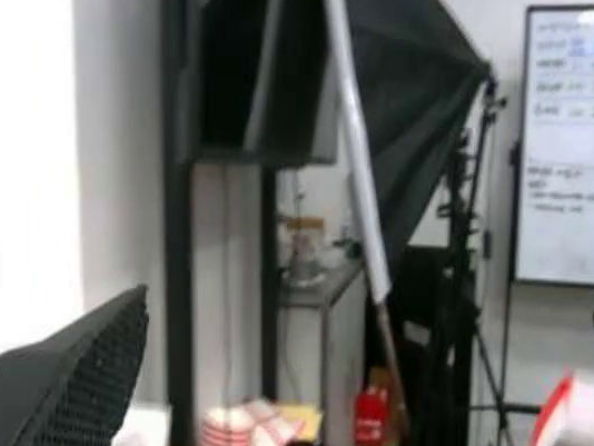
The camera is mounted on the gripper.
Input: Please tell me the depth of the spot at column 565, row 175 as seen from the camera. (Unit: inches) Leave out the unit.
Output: 87.9
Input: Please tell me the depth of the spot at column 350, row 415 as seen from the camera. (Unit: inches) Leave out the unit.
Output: 93.7
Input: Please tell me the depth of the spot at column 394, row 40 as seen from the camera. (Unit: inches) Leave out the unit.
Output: 48.6
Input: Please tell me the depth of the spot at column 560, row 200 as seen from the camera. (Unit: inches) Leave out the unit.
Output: 88.4
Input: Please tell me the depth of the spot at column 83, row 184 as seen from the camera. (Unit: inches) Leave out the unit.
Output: 32.5
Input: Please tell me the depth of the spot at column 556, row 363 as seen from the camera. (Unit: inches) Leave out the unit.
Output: 97.5
